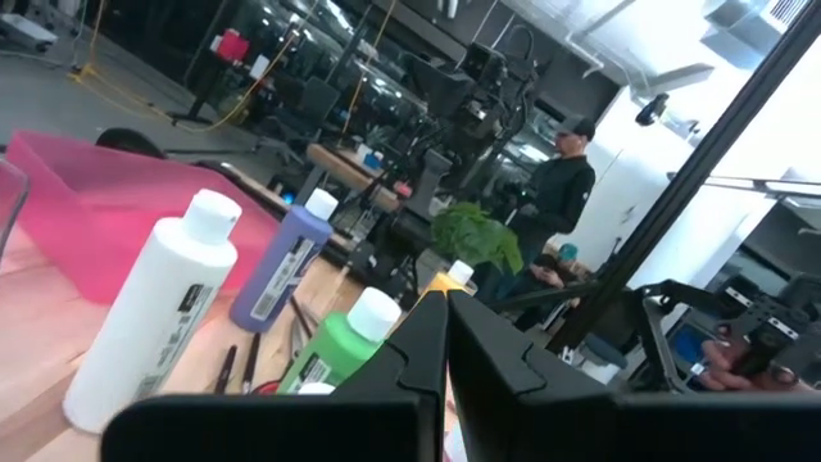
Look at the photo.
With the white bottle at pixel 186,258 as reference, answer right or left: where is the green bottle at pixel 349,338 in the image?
Right.
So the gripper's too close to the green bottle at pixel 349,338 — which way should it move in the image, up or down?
Up.
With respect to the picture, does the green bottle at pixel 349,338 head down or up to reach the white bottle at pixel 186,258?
Up.
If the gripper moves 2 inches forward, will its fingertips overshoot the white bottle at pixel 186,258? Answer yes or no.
No.
